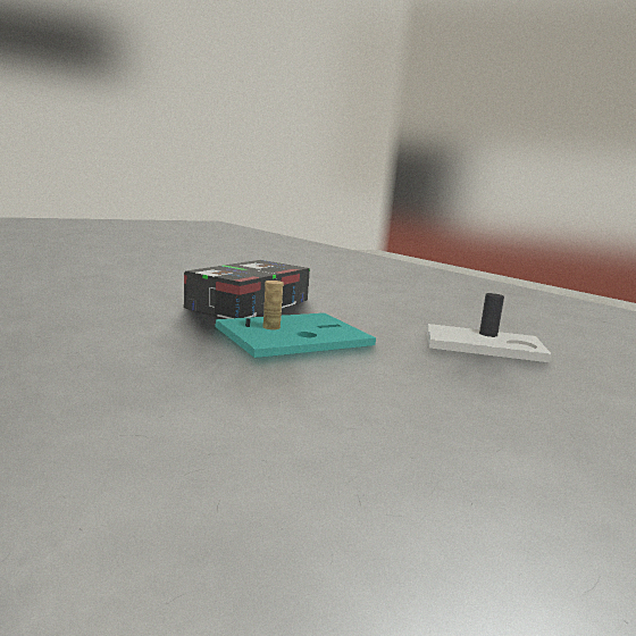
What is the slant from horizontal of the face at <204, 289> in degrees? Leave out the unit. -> 90
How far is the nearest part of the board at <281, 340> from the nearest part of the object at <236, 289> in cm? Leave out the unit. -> 1.5
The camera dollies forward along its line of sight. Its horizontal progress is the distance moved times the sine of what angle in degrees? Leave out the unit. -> 76
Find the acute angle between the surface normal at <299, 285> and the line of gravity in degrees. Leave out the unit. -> 90
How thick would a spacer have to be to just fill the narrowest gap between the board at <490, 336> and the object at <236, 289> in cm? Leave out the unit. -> 18.7
